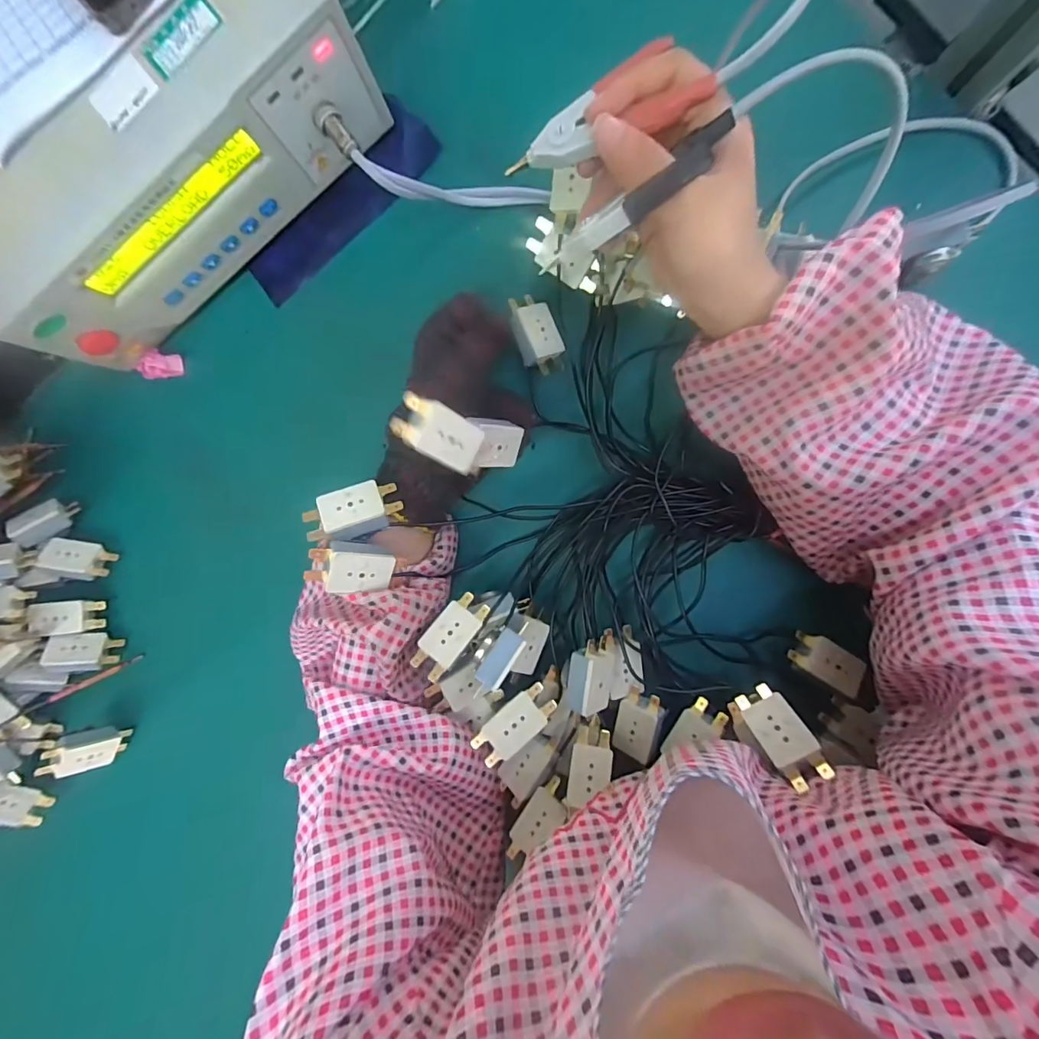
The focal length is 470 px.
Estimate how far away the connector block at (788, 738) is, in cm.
27.9
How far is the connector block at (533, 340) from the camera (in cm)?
34.6
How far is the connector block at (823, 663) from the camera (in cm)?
32.0
